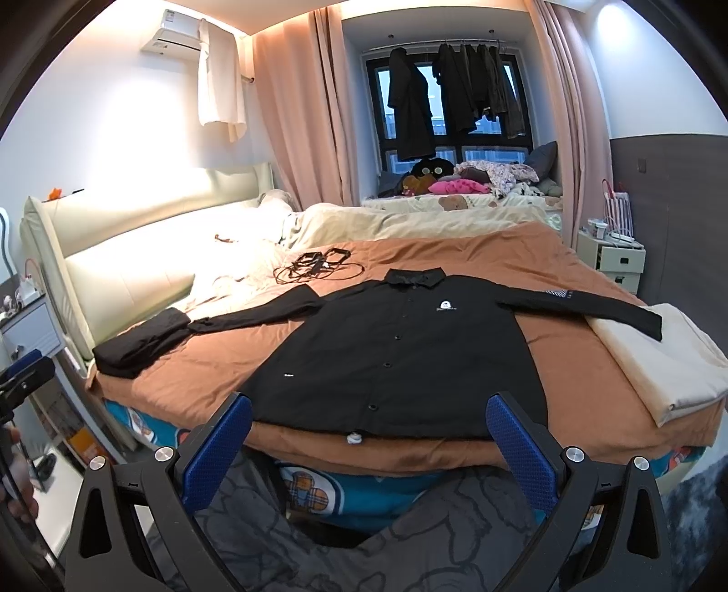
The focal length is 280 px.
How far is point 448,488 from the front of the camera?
0.302 meters

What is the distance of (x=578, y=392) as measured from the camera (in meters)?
0.338

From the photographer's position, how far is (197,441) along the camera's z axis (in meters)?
0.074

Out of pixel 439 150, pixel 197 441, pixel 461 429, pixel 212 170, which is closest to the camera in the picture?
pixel 197 441

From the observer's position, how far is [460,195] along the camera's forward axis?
1756 mm

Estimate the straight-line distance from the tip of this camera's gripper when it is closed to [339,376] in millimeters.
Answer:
347

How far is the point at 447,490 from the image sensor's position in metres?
0.299

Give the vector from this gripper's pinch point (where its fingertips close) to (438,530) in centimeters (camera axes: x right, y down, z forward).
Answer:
(7.8, 20.2, 10.7)

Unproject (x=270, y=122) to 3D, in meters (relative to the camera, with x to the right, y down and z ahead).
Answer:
(-0.730, -1.451, 1.681)

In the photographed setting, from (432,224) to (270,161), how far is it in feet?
4.616

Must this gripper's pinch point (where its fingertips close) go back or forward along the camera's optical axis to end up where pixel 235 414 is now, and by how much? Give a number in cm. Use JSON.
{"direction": "back", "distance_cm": 3.3}

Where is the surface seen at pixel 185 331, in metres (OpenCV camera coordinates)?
(-0.540, 0.052, 0.715)

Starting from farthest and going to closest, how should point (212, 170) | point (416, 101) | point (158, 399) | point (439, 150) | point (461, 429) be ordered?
point (439, 150), point (416, 101), point (212, 170), point (158, 399), point (461, 429)

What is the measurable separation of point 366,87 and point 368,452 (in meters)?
2.948

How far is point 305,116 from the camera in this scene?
5.260 feet

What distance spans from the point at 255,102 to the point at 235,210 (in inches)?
40.76

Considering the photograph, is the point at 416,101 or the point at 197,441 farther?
the point at 416,101

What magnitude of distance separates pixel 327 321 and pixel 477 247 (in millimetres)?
690

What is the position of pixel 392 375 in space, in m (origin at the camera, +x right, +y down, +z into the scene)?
(0.042, 0.098, 0.450)

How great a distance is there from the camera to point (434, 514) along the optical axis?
10.37 inches

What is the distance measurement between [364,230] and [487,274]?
745mm

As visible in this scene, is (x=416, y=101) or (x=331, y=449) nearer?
(x=331, y=449)

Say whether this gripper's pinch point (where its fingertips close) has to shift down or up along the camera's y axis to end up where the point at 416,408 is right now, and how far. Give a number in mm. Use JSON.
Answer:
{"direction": "down", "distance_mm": 92}

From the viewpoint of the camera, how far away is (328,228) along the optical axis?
141.3 centimetres

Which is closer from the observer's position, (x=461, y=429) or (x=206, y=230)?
(x=461, y=429)

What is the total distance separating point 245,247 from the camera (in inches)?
48.85

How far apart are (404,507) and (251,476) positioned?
0.870 ft
